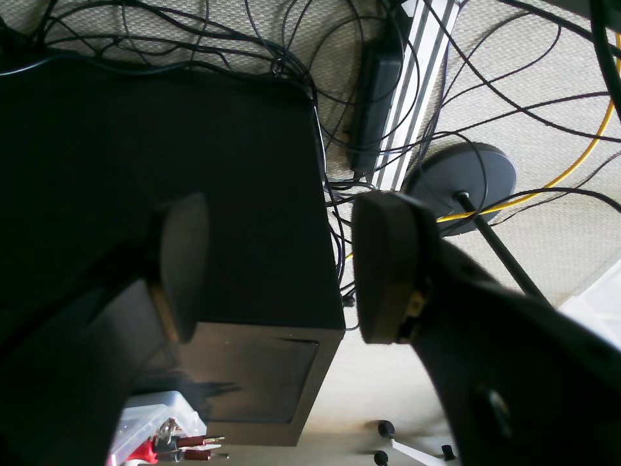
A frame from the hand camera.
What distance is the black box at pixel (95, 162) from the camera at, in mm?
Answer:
324
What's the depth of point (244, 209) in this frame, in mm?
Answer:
306
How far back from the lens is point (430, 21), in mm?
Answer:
516
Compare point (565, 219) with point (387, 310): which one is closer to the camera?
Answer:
point (387, 310)
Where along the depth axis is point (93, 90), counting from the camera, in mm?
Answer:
431
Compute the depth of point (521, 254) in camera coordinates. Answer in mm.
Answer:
893
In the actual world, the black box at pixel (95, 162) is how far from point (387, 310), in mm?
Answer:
337
